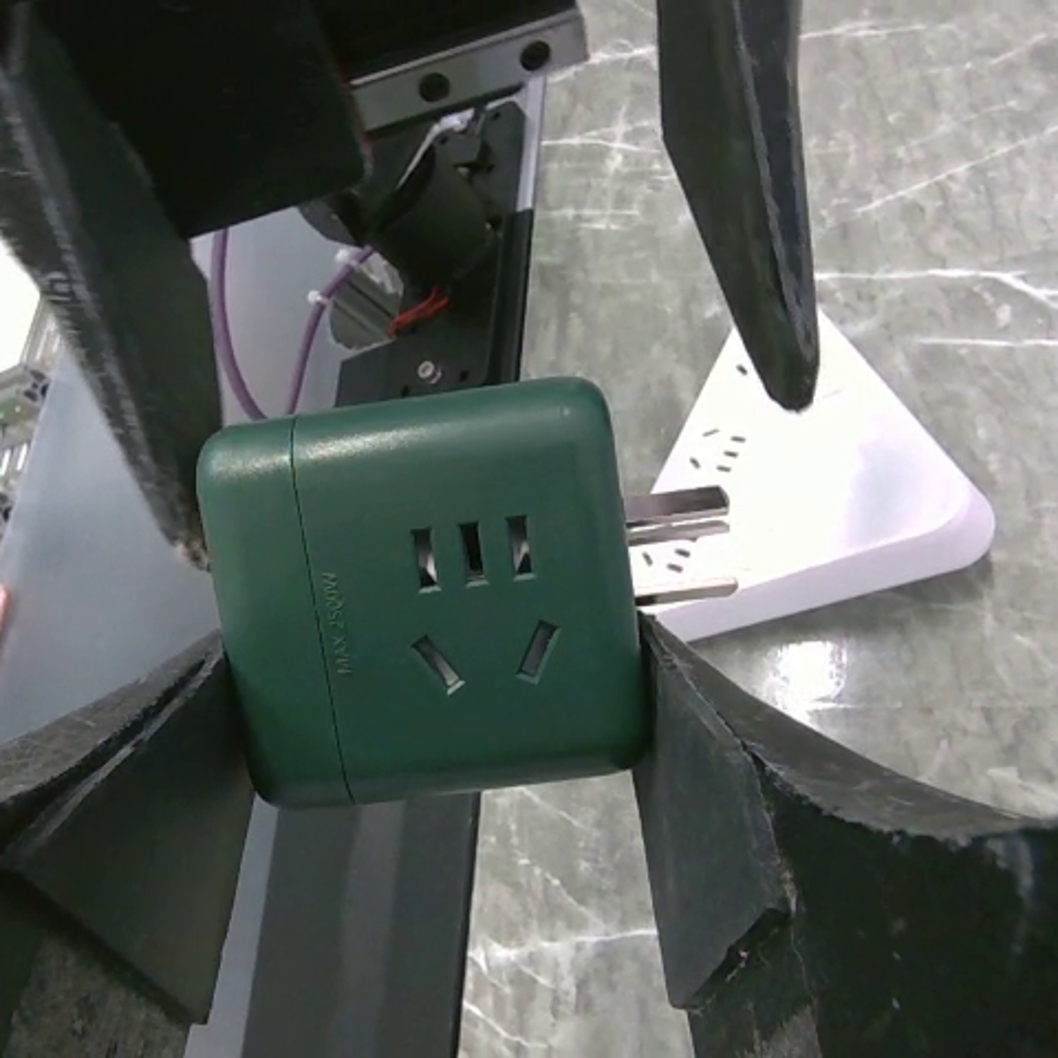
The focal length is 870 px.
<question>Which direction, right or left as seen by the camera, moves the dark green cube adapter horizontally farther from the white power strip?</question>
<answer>Left</answer>
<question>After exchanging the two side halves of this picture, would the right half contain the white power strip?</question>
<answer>No</answer>
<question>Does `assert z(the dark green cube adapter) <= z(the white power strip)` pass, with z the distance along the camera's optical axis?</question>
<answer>Yes</answer>
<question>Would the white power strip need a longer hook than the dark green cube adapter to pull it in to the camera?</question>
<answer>Yes</answer>
